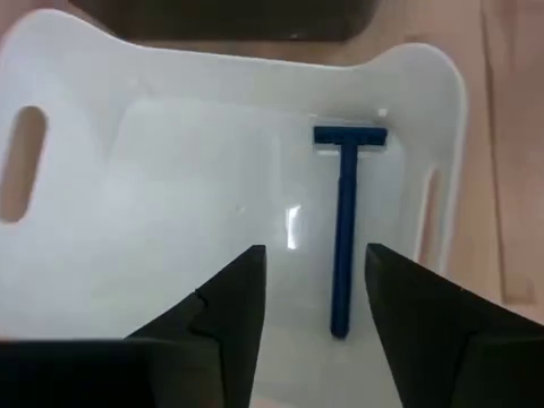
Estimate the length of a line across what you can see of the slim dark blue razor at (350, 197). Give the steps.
Real span ≈ 9.6 cm
Edges: (350, 127), (350, 300)
Span in the image = 300 − 127 = 173 px
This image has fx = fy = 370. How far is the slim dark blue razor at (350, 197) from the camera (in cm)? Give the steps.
Distance = focal length × real span ÷ span in the image = 370 × 9.6 ÷ 173 = 20.5 cm
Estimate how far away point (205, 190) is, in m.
0.219
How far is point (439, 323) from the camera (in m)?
0.067
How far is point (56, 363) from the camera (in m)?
0.033
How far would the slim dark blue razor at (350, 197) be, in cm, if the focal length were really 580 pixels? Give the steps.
Distance = focal length × real span ÷ span in the image = 580 × 9.6 ÷ 173 = 32.2 cm
